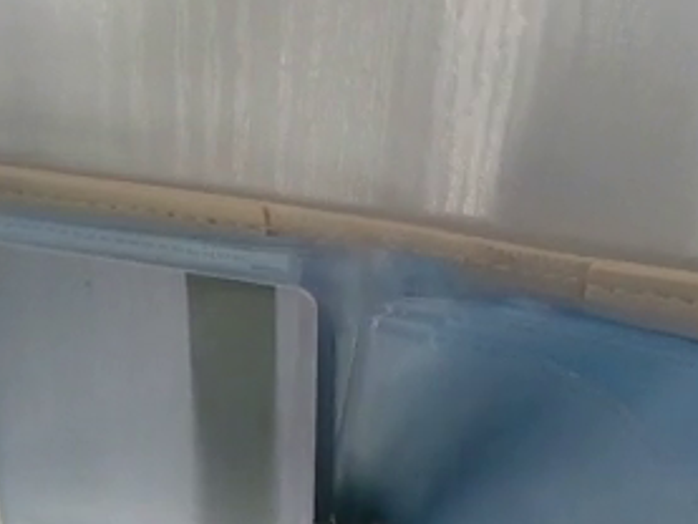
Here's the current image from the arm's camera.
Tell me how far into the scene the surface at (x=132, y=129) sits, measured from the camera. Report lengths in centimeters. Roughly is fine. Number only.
14

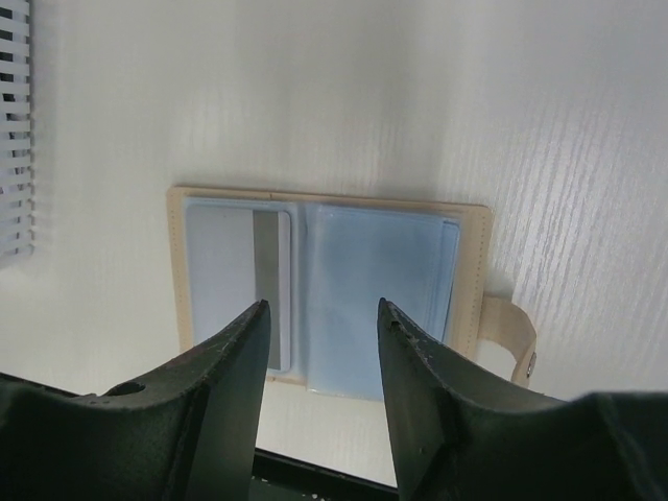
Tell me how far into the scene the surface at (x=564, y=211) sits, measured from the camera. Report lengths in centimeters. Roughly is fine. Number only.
17

